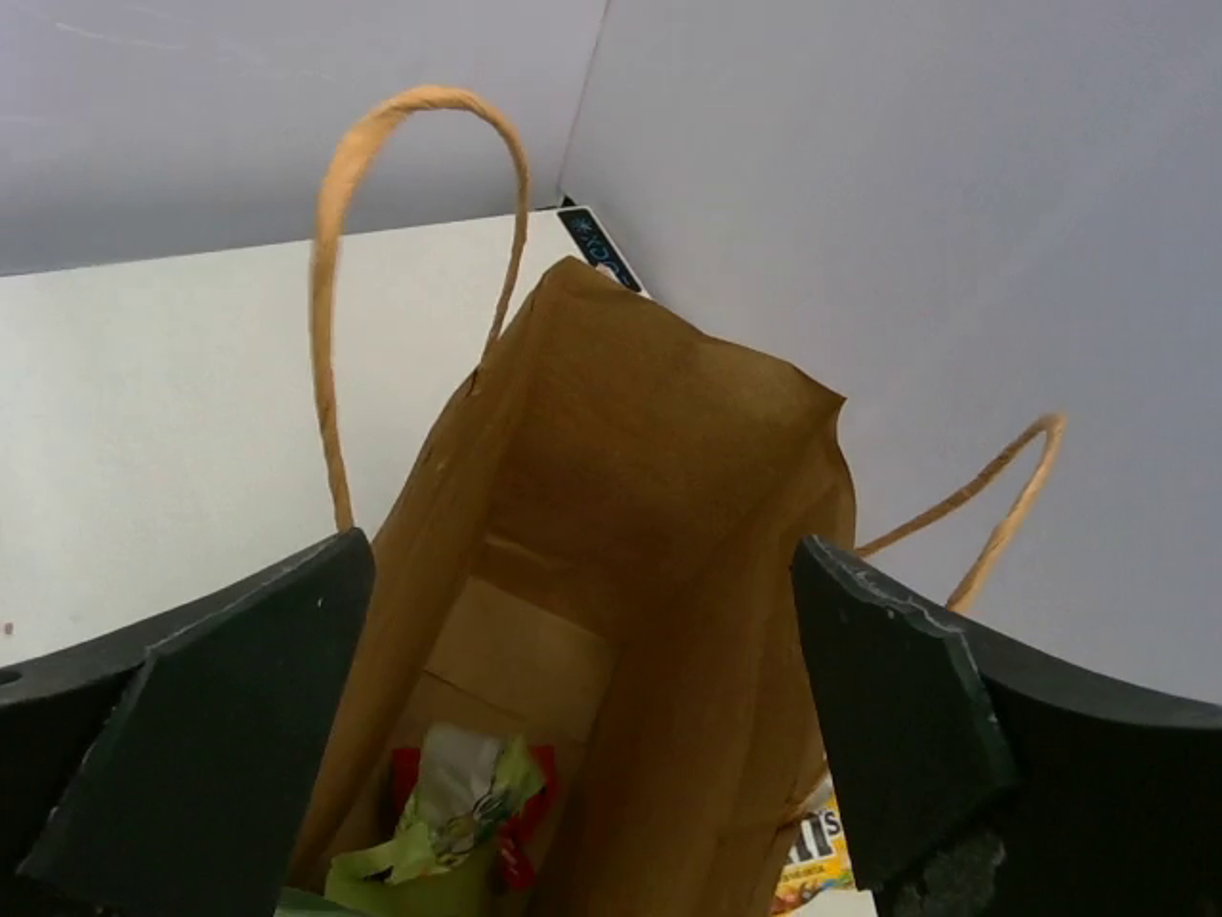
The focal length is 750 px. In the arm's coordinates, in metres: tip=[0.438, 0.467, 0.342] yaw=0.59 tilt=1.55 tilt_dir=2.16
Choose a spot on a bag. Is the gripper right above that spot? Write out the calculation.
Bag: pixel (608, 501)
Going straight down, the gripper lands at: (424, 836)
Offset right in the image ≈ 0.055 m
Offset up in the image ≈ 0.133 m
Image right, in the arm's axes = (cos(yaw), sin(yaw)) = (cos(0.59), sin(0.59)) = (0.831, 0.556)
Image up, in the arm's axes = (-sin(yaw), cos(yaw)) = (-0.556, 0.831)
Move = offset right × image right + offset up × image up = 0.055 × (0.831, 0.556) + 0.133 × (-0.556, 0.831) = (-0.028, 0.141) m
Target = tip + move = (0.438, 0.467) + (-0.028, 0.141) = (0.410, 0.608) m
Distance to move = √((-0.028)² + 0.141²) = 0.144 m
Lined up (within 0.02 m)? 0.144 ≥ 0.02, so no
